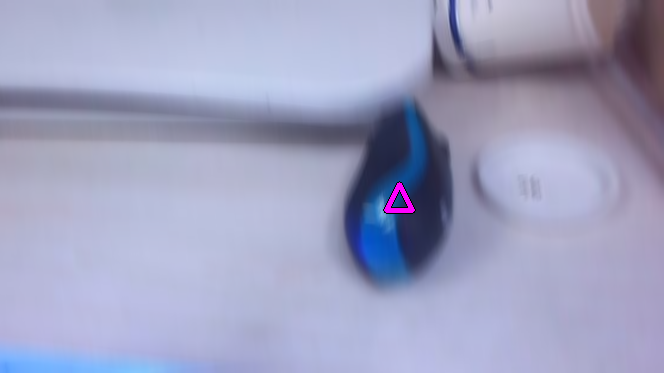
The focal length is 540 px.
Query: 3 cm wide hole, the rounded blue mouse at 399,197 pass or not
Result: no
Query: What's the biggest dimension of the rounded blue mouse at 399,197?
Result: 8.0 cm
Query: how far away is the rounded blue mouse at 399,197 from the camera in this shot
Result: 23.2 cm
